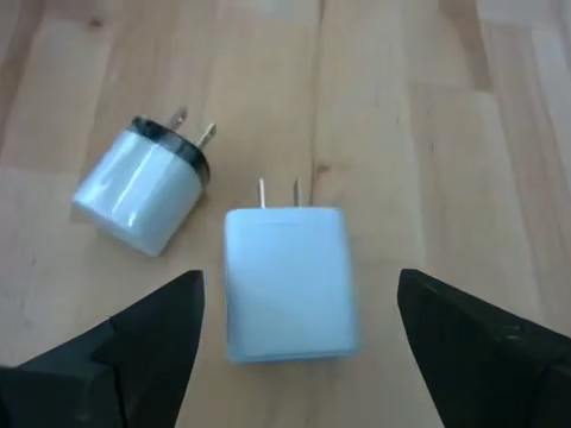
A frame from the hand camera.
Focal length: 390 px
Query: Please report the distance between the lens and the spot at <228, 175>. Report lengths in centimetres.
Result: Around 14.7 cm.
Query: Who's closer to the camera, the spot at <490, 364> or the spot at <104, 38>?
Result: The spot at <490, 364>.
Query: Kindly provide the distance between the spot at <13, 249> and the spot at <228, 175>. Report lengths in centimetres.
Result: Around 7.8 cm.
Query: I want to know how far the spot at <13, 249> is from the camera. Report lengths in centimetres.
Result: Around 12.5 cm.
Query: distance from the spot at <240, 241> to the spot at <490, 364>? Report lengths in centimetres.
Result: Around 6.7 cm.
